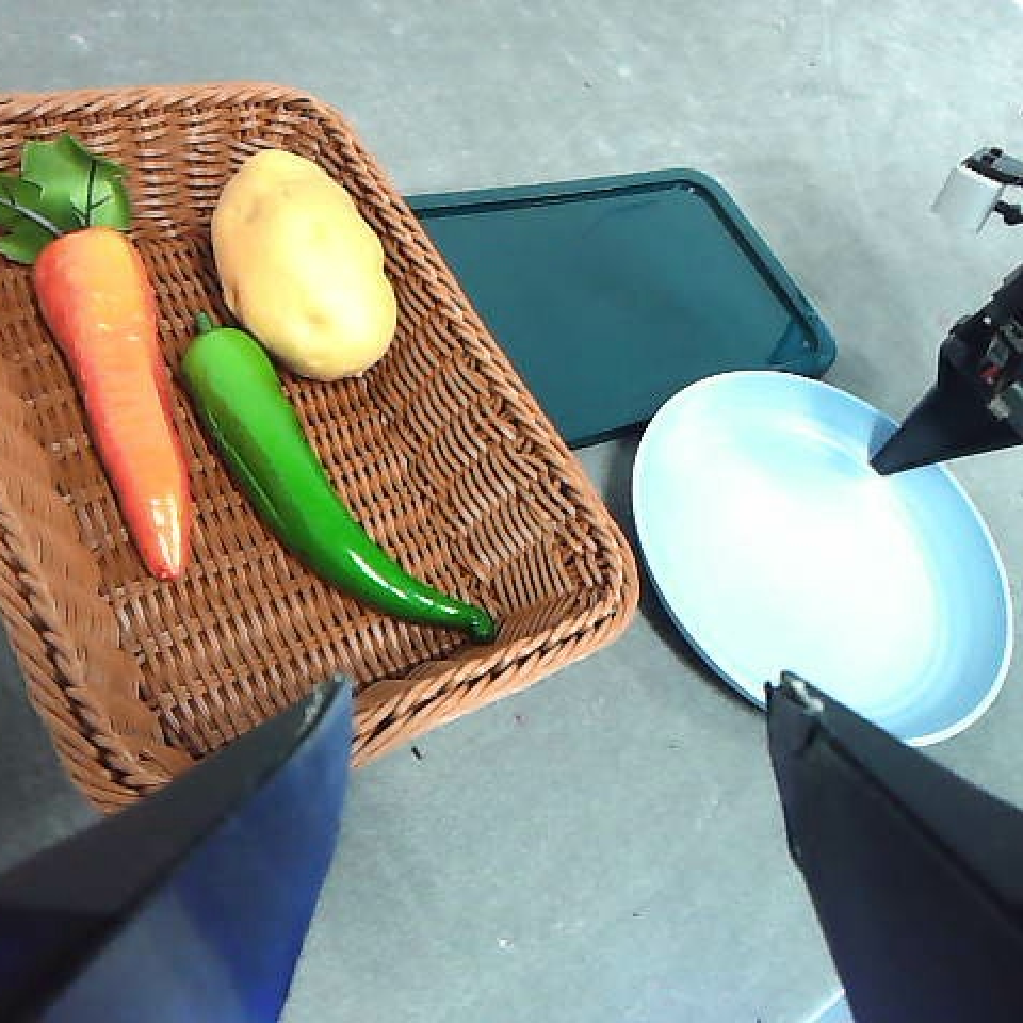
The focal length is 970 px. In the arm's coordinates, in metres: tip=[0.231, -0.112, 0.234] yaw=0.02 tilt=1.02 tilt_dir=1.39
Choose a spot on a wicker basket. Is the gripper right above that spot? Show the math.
Wicker basket: at (484, 491)
Spot straight below the gripper: (346, 1004)
Offset right in the image ≈ 0.026 m
Offset up in the image ≈ 0.178 m
Image right, in the arm's axes = (cos(yaw), sin(yaw)) = (cos(0.02), sin(0.02)) = (1.000, 0.020)
Image up, in the arm's axes = (-sin(yaw), cos(yaw)) = (-0.020, 1.000)
Move = offset right * image right + offset up * image up = 0.026 * (1.000, 0.020) + 0.178 * (-0.020, 1.000) = (0.022, 0.179) m
Target = tip + move = (0.231, -0.112) + (0.022, 0.179) = (0.253, 0.067) m
Distance to move = sqrt(0.022^2 + 0.179^2) = 0.180 m
Lined up (within 0.02 m)? 0.180 >= 0.02, so no
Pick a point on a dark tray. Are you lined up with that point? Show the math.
Dark tray: at (612, 278)
Spot straight below the gripper: (346, 1004)
Offset right in the image ≈ 0.096 m
Offset up in the image ≈ 0.360 m
Image right, in the arm's axes = (cos(yaw), sin(yaw)) = (cos(0.02), sin(0.02)) = (1.000, 0.020)
Image up, in the arm's axes = (-sin(yaw), cos(yaw)) = (-0.020, 1.000)
Move = offset right * image right + offset up * image up = 0.096 * (1.000, 0.020) + 0.360 * (-0.020, 1.000) = (0.089, 0.362) m
Target = tip + move = (0.231, -0.112) + (0.089, 0.362) = (0.320, 0.250) m
Distance to move = sqrt(0.089^2 + 0.362^2) = 0.373 m
Lined up (within 0.02 m)? 0.373 >= 0.02, so no
